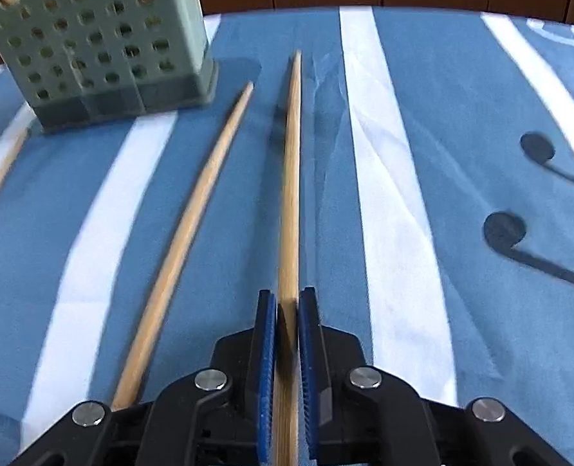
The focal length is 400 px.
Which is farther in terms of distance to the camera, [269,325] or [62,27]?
[62,27]

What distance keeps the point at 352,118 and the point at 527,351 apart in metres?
0.149

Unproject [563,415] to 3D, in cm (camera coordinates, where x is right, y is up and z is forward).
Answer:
(9.7, -6.7, 10.5)

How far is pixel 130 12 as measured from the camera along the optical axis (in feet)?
0.583

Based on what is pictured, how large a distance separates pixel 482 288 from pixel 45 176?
242 mm

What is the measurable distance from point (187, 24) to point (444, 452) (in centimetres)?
21.9

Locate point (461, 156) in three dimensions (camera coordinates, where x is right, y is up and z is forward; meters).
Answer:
(0.088, 0.038, 0.186)

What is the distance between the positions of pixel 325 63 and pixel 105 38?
143mm

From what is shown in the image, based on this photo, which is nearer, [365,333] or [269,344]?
[269,344]

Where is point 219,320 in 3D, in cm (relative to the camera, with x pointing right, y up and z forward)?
(-2.5, -3.3, 14.6)

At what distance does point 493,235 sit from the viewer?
15.5 cm

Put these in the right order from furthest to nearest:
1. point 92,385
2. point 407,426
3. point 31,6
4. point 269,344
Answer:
point 31,6, point 92,385, point 269,344, point 407,426

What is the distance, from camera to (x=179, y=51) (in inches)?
7.95

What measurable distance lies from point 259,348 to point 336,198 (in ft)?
0.322

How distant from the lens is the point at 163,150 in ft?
0.692

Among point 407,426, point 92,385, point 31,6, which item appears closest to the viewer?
point 407,426

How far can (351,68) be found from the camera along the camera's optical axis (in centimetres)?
24.3

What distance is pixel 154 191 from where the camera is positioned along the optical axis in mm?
192

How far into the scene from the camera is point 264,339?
0.317 feet

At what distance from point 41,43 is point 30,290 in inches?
5.65

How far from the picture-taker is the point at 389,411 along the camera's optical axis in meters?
0.071

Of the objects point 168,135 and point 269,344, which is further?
point 168,135

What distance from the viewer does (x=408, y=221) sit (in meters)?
0.165
